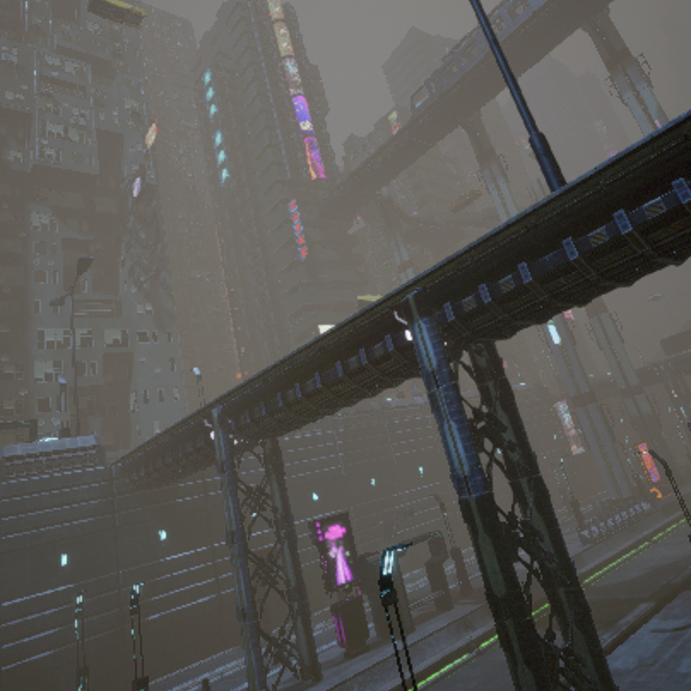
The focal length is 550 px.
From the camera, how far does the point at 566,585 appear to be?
1656cm

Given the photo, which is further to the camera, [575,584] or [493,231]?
[575,584]

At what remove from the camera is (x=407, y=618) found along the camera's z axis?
2958 cm

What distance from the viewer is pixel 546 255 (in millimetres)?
13667

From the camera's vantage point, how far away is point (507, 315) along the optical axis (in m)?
15.1

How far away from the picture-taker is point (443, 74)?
185ft

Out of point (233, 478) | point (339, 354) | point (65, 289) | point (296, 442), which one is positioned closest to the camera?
point (339, 354)

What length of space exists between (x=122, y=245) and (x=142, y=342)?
11.1m

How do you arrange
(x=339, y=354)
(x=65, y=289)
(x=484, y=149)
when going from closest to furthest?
(x=339, y=354)
(x=65, y=289)
(x=484, y=149)

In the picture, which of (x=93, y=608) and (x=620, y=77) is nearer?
(x=93, y=608)

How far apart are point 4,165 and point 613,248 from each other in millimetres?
55614

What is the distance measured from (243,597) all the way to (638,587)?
20.8 metres

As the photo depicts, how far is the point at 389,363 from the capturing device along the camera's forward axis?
1838cm

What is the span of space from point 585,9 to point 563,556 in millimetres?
48831

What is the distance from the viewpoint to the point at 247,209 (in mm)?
76338

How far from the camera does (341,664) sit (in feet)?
89.8

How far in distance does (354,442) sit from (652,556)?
22.4m

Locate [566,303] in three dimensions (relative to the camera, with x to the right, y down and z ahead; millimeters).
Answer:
(5933, -1211, 14642)

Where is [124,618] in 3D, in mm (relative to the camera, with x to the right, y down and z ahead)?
(-12621, 15165, 33888)

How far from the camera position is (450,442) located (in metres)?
16.2

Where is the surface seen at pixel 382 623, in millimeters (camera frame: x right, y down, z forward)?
(1853, 13564, 29822)

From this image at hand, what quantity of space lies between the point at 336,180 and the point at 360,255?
1130 centimetres

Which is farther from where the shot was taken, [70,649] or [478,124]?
[478,124]
